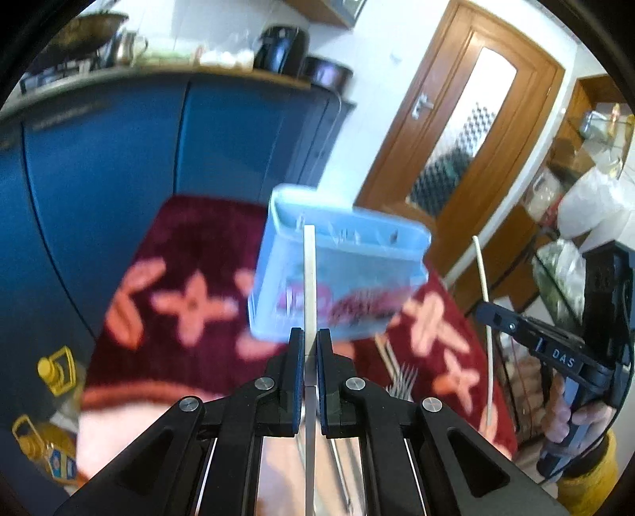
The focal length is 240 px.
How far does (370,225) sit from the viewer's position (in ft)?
0.858

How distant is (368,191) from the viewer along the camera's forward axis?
5.246 ft

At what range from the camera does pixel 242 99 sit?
21.96 inches

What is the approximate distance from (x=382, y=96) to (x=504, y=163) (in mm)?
886

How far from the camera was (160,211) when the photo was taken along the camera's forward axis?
1.166ft

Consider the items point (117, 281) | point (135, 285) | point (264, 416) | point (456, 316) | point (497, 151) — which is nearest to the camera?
point (264, 416)

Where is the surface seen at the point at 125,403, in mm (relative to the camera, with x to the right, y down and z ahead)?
(-164, 115, 144)

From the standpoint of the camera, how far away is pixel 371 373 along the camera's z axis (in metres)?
0.261

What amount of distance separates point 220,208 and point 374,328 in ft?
1.059

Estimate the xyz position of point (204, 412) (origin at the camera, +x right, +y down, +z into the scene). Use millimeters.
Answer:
(-35, 46, 65)

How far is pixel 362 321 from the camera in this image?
27.4cm

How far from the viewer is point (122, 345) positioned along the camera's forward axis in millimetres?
183

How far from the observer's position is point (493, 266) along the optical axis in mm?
1131

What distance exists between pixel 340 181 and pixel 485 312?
63.25 inches

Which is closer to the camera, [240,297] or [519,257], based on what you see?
[240,297]

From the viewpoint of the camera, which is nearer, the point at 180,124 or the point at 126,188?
the point at 126,188

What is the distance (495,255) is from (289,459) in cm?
149.4

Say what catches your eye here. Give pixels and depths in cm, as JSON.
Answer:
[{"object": "white stick", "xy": [310, 277], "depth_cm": 12.7}, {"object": "pale blue holder", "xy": [337, 273], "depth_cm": 20.7}, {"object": "fork", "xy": [403, 379], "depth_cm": 26.6}, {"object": "flower-patterned red cloth", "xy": [191, 277], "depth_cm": 28.3}]
